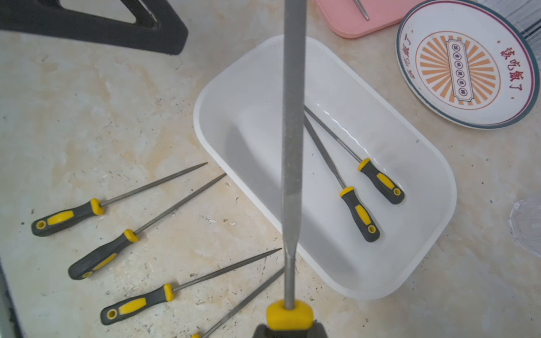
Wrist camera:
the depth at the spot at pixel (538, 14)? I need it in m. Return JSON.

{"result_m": 0.330}

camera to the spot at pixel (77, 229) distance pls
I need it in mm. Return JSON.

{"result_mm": 269}

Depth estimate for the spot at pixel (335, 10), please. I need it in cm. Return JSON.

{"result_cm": 36.0}

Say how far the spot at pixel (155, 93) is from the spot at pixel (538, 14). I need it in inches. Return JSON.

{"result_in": 20.9}

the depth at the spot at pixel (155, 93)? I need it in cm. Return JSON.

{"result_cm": 32.1}

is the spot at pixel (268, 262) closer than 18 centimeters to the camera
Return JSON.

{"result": false}

